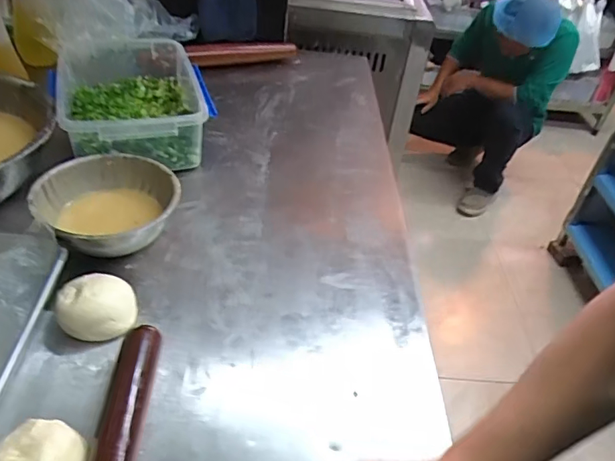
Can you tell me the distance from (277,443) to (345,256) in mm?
271

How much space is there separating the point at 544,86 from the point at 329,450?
6.442 feet

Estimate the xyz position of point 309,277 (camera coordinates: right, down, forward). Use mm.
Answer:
(2, 58, 637)

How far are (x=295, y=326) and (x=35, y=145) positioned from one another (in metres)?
0.423

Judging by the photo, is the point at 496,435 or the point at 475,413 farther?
the point at 475,413

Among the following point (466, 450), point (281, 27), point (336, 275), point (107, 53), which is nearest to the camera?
point (466, 450)

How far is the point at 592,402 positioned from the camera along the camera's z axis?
14.22 inches

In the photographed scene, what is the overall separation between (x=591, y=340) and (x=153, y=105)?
82.7 cm

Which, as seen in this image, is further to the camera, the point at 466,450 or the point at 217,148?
the point at 217,148

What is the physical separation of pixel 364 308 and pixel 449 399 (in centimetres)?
97.2

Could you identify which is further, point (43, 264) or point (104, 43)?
point (104, 43)

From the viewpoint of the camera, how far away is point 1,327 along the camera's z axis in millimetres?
516

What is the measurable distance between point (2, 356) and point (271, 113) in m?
0.652

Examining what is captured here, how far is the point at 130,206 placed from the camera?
710 millimetres

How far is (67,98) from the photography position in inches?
33.73

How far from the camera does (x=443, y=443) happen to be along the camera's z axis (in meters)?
0.484

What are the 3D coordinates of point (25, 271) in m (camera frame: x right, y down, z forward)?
(-0.318, 0.046, 0.574)

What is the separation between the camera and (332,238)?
2.304 feet

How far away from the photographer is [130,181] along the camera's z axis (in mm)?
706

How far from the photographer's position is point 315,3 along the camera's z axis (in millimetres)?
1383

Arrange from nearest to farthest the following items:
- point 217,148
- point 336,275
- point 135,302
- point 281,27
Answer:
1. point 135,302
2. point 336,275
3. point 217,148
4. point 281,27

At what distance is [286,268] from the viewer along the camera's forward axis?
0.650 metres

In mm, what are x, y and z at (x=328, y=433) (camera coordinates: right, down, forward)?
(20, 191, 479)
